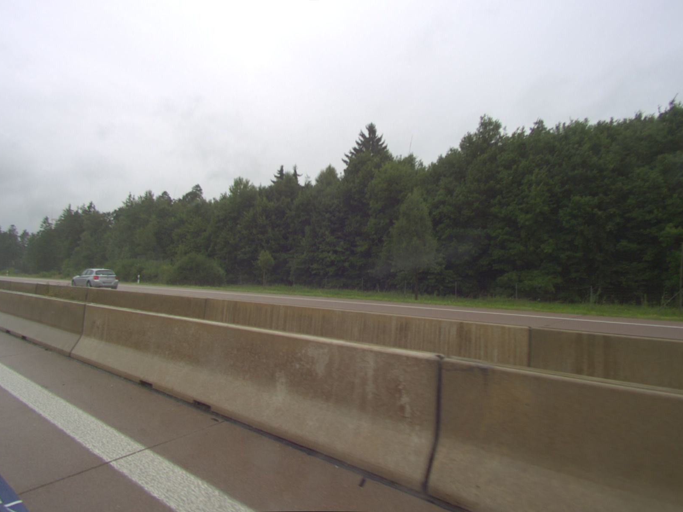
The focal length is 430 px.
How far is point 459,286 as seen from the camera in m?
43.5

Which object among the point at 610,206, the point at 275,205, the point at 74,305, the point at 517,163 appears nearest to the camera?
the point at 74,305

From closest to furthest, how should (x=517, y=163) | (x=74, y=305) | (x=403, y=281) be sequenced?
(x=74, y=305)
(x=517, y=163)
(x=403, y=281)

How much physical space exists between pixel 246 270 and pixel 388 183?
2788cm

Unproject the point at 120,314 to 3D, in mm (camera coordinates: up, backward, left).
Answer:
(-1423, -10413, 5563)

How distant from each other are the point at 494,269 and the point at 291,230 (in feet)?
97.2

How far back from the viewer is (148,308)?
31.6 feet

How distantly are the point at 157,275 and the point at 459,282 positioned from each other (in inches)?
1567

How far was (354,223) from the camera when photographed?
53.7 m

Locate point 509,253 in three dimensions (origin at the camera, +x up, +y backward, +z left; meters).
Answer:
(0.23, -40.10, -15.30)

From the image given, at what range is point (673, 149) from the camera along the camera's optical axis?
38.2 m

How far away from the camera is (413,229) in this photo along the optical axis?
1372 inches

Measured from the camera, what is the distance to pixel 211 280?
5258 centimetres

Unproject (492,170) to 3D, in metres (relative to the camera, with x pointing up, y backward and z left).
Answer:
(8.39, -43.67, -15.11)

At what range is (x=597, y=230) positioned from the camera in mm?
36450

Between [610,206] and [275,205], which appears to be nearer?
[610,206]

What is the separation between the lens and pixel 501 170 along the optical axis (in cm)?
4234

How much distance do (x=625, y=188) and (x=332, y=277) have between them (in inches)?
1258

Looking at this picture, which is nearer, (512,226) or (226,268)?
(512,226)

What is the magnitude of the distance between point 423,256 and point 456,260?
31.8 feet

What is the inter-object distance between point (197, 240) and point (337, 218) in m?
33.5

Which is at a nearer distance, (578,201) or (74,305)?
(74,305)

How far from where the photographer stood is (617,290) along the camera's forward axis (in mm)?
38300
